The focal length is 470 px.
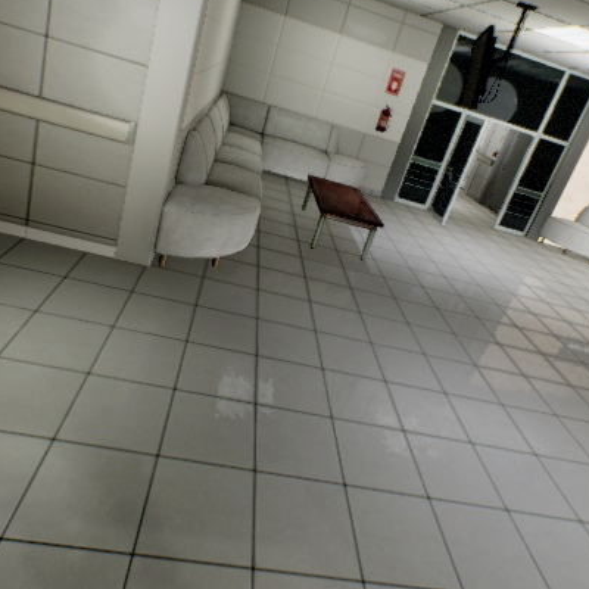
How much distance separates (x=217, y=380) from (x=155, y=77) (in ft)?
7.42

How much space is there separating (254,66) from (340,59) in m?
1.55

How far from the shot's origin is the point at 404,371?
385cm

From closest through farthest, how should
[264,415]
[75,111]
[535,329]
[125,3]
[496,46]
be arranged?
[264,415] < [125,3] < [75,111] < [535,329] < [496,46]

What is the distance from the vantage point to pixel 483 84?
4.89 meters

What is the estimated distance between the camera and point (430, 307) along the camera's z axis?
16.9 feet

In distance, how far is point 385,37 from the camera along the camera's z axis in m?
7.78

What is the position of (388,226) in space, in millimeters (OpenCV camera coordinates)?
(1519, -1138, 7518)

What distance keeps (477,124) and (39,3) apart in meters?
7.11

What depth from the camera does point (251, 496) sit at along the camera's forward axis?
246 cm

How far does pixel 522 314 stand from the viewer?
5751mm

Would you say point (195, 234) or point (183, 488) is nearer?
point (183, 488)

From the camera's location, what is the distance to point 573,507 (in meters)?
3.07

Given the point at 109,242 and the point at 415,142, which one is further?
the point at 415,142

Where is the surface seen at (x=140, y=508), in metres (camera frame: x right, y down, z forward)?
(-0.68, 0.93, 2.24)

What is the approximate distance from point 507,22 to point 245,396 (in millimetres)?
6248

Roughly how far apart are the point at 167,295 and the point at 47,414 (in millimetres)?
1453

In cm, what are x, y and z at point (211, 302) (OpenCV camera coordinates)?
(-68, 4, 392)

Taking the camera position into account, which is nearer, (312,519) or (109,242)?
(312,519)

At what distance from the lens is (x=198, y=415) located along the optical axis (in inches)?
111

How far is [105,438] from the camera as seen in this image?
2.50 metres

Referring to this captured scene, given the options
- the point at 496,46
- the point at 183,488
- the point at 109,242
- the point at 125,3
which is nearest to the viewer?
the point at 183,488

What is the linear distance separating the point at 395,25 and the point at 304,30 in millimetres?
1609
